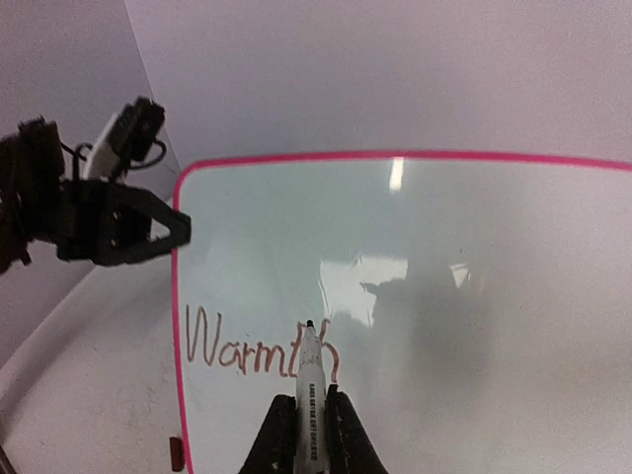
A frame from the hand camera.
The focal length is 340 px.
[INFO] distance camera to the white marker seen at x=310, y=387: 10 cm
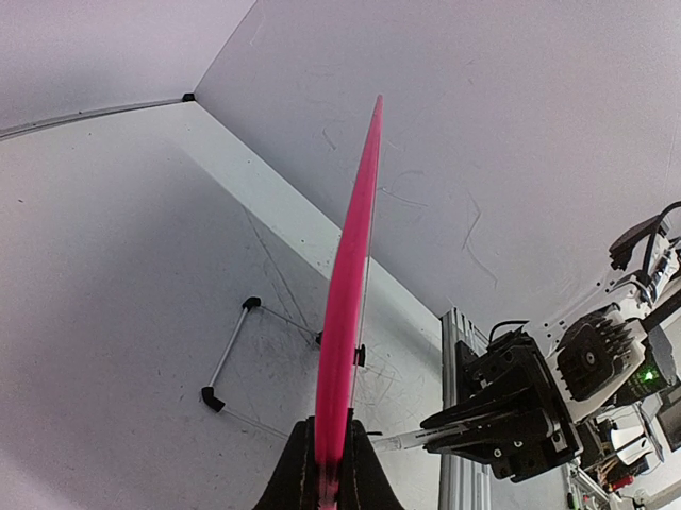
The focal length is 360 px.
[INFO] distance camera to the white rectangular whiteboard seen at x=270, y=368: 38 cm
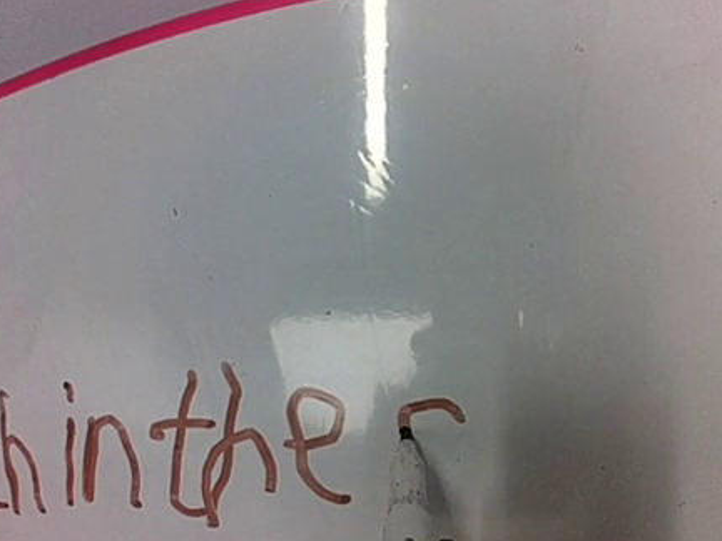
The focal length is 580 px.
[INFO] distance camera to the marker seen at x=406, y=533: 9 cm
